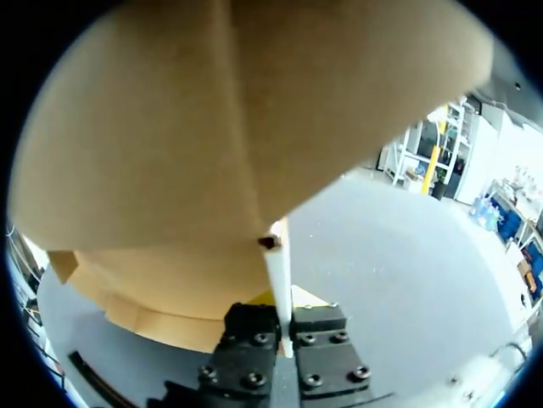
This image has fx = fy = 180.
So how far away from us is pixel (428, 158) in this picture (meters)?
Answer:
~2.115 m
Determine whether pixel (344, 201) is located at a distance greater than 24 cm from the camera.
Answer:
yes
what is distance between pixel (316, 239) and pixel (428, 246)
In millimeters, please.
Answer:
~251 mm
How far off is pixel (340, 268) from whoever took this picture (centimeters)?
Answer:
~24.3 cm
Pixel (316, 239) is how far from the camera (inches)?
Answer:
~11.5 in
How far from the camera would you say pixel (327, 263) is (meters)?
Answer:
~0.252 m
